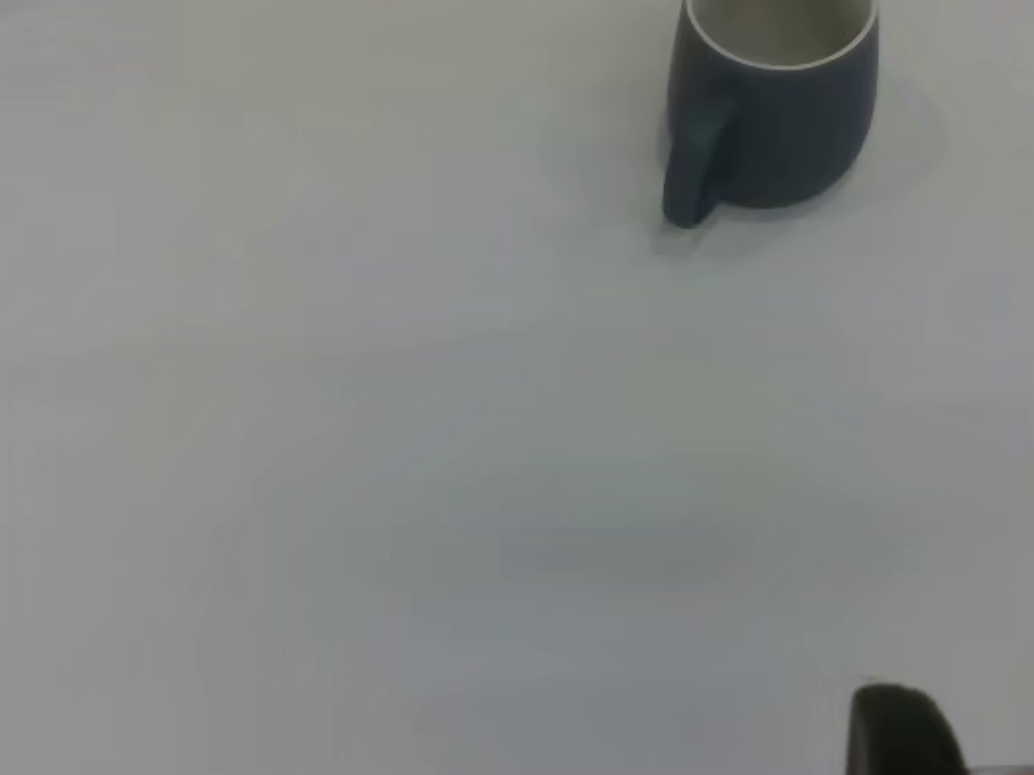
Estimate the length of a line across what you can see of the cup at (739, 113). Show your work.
Real span ≈ 8.8 cm
Edge pixels: (668, 113), (871, 113)
Span in pixels = 871 − 668 = 203 px
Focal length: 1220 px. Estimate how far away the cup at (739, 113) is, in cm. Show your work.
Distance from the camera = focal length × real span ÷ span in pixels = 1220 × 8.8 ÷ 203 = 52.9 cm
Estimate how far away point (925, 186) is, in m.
0.562
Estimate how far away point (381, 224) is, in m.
0.553
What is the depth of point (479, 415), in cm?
51.2
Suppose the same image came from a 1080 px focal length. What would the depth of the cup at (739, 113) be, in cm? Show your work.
Distance from the camera = focal length × real span ÷ span in pixels = 1080 × 8.8 ÷ 203 = 46.8 cm
